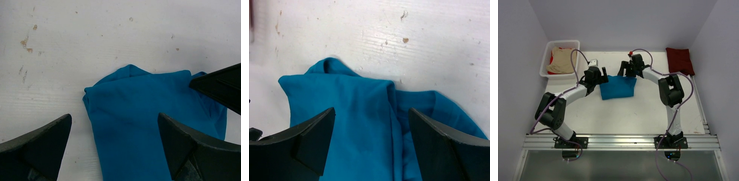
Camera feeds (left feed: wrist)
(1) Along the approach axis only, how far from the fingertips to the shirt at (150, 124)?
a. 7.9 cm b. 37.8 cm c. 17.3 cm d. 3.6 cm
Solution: d
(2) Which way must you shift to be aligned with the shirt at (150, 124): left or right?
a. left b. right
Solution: b
